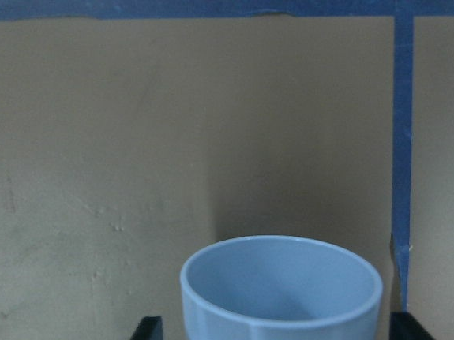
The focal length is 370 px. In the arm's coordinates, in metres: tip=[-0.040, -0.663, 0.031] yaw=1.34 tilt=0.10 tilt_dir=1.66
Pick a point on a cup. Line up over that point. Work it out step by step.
Cup: at (279, 307)
Where the gripper would land: (267, 304)
Gap right in the image ≈ 0.006 m
Gap up in the image ≈ -0.002 m
Image right, in the arm's axes = (cos(yaw), sin(yaw)) = (cos(1.34), sin(1.34)) = (0.229, 0.973)
Image up, in the arm's axes = (-sin(yaw), cos(yaw)) = (-0.973, 0.229)
Move = gap right × image right + gap up × image up = 0.006 × (0.229, 0.973) + (-0.002) × (-0.973, 0.229) = (0.003, 0.005) m
New position = tip + move = (-0.040, -0.663) + (0.003, 0.005) = (-0.037, -0.658) m
Distance to move = √(0.003² + 0.005²) = 0.006 m
Lined up before moving (within 0.02 m)? 0.006 < 0.02, so yes
